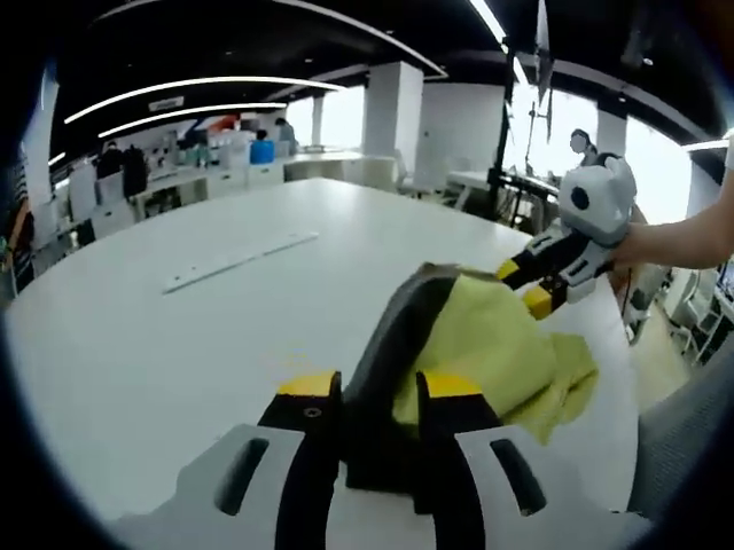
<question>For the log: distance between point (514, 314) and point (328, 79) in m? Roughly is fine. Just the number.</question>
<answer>6.0</answer>
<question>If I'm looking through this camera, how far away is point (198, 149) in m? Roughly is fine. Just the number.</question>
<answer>3.8</answer>
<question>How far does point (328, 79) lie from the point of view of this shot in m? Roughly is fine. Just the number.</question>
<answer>4.2</answer>
